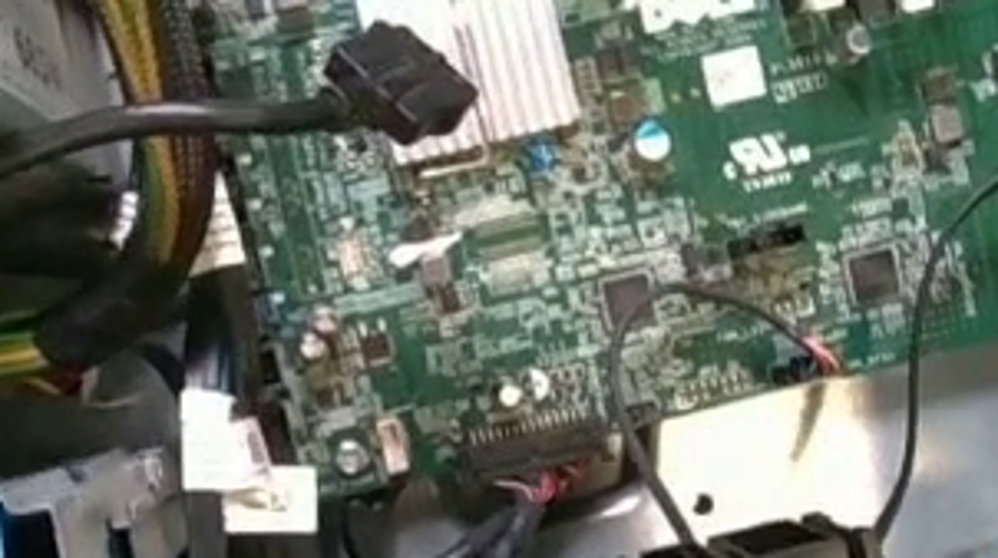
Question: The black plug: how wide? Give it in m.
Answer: That'd be about 0.025 m.

